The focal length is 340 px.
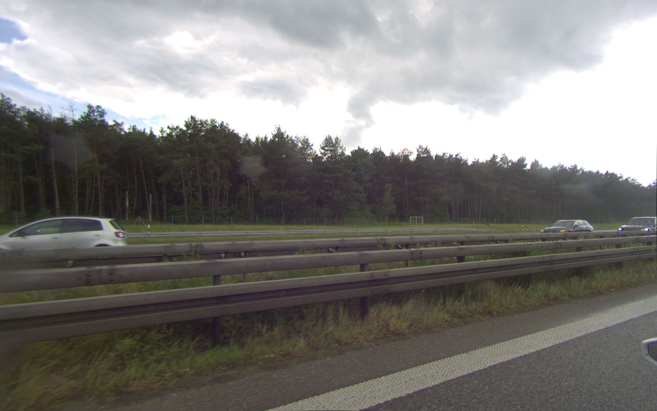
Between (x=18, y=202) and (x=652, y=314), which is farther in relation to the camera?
(x=18, y=202)

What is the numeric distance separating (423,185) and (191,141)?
139ft

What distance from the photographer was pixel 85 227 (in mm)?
10925

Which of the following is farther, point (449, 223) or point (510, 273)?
point (449, 223)

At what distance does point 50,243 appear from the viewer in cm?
489

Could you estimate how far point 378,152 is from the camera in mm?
71086

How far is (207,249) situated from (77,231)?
7.57 meters

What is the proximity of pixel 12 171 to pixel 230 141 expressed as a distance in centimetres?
4327

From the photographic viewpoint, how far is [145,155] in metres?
46.1

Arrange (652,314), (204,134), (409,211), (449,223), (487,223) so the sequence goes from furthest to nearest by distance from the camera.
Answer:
(409,211) → (487,223) → (449,223) → (204,134) → (652,314)

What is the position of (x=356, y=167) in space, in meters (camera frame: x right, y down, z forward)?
(5.30, -7.99, 69.06)

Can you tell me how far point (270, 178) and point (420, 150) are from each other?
3345 centimetres

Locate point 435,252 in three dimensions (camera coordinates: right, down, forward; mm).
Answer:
(1681, 697, 5447)

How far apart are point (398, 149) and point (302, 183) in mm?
25314

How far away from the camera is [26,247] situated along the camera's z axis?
466cm

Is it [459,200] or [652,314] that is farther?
[459,200]

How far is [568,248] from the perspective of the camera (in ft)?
26.5

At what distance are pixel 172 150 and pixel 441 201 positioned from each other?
49.4 m

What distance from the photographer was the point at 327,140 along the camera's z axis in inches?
2169

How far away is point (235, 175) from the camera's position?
67913mm

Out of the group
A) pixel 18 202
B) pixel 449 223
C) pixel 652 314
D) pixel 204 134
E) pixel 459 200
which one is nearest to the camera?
pixel 652 314

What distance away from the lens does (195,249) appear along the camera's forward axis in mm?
5867

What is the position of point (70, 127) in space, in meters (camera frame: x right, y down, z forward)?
(-30.81, -9.14, 39.82)
